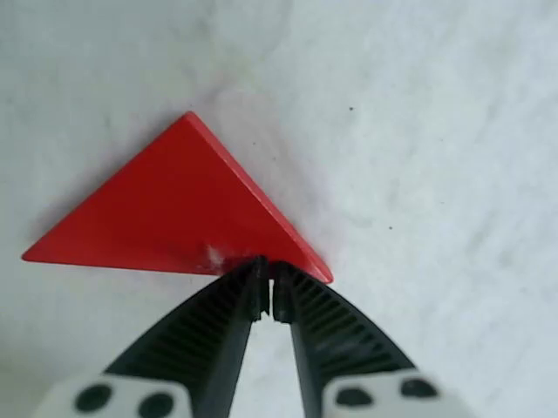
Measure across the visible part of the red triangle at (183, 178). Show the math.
Physical span: about 4.8 cm
Opposite edges: (177, 271), (188, 112)
Apparent span = sqrt((188 - 177)^2 + (271 - 112)^2) = 159 px
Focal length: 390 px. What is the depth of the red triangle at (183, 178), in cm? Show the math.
Depth = focal length * physical span / apparent span = 390 * 4.8 / 159 = 11.8 cm
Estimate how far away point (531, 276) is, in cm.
13.6
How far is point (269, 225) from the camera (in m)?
0.12
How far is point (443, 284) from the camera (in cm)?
13.5
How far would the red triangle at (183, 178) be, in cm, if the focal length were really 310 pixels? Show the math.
Depth = focal length * physical span / apparent span = 310 * 4.8 / 159 = 9.4 cm
